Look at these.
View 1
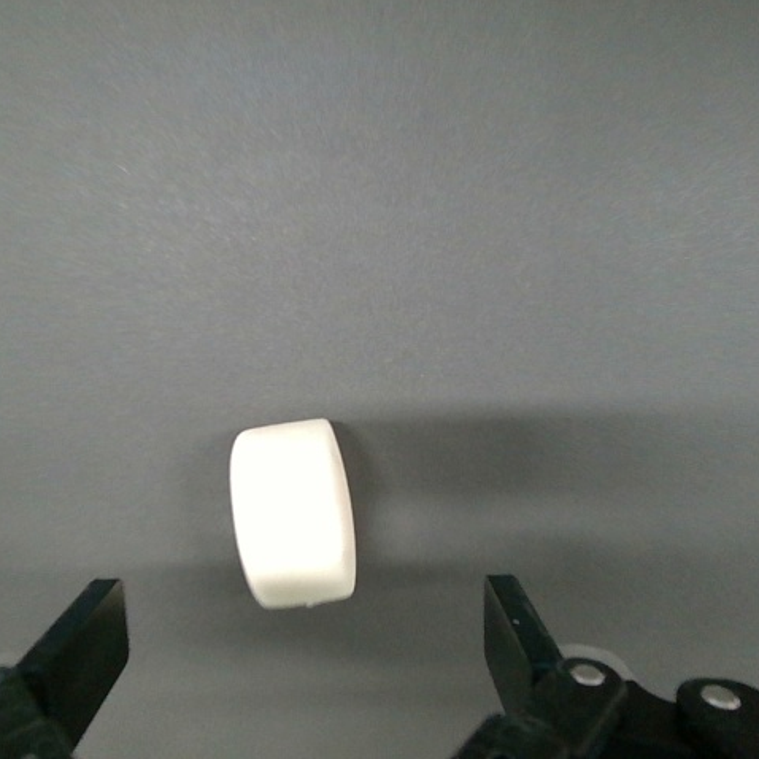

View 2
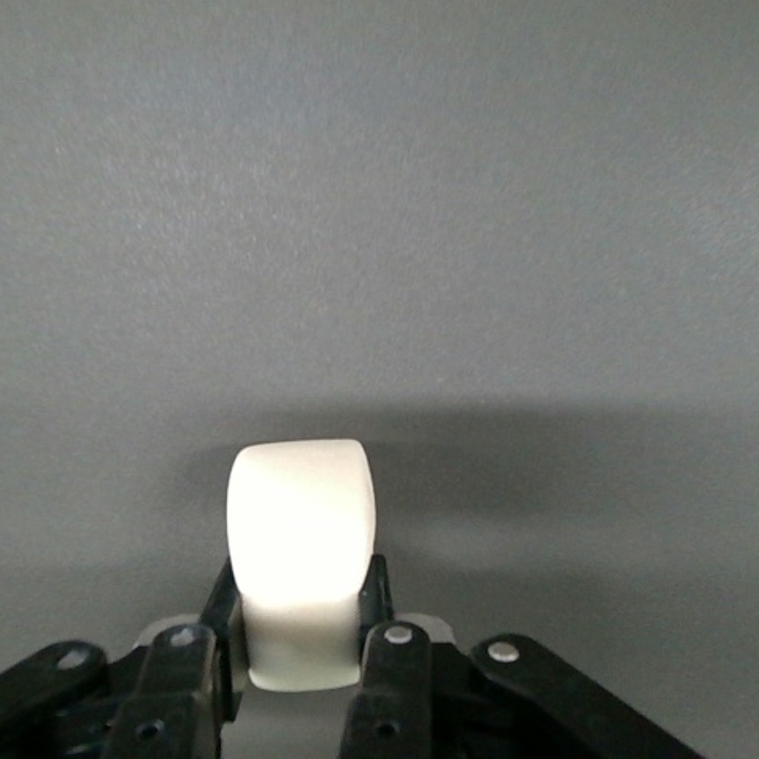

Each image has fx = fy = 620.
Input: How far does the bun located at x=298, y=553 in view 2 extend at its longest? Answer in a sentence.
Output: I'd guess 59 mm.
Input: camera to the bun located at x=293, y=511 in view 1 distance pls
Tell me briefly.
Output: 194 mm or so.
